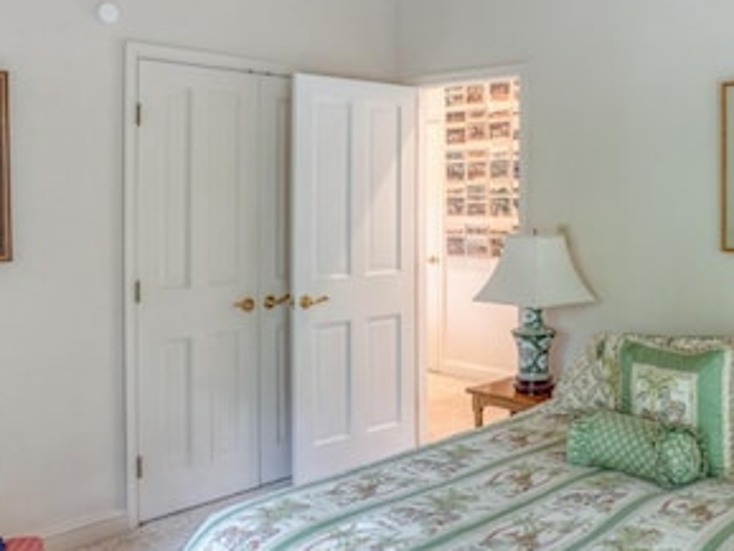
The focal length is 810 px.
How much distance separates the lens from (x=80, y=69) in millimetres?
3587

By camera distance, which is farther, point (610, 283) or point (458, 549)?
point (610, 283)

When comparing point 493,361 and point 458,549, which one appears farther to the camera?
point 493,361

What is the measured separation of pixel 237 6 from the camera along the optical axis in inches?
157

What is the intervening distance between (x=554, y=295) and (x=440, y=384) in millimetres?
2938

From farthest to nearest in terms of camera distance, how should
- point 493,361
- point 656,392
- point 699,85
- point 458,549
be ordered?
point 493,361 → point 699,85 → point 656,392 → point 458,549

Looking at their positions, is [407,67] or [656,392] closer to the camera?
[656,392]

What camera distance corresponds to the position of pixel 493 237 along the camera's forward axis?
248 inches

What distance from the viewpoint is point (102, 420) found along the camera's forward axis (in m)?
3.78

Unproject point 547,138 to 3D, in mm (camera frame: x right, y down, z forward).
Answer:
(877, -667, 3805)

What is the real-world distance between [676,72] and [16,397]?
2984 mm

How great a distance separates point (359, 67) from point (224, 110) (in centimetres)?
85

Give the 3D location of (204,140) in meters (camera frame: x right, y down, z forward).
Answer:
(-0.72, -0.63, 3.94)

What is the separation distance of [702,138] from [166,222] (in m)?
2.39

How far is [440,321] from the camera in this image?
6.66 meters

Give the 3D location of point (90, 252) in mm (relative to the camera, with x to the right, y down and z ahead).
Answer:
(-1112, -108, 3683)

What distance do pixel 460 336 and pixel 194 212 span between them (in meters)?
3.09

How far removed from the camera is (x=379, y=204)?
4337mm

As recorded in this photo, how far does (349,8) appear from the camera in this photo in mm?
4393

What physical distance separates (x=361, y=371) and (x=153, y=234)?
1.23 meters

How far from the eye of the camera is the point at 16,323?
139 inches

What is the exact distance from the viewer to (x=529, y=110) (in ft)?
12.7

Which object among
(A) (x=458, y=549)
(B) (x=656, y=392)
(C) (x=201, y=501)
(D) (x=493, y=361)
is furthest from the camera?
(D) (x=493, y=361)
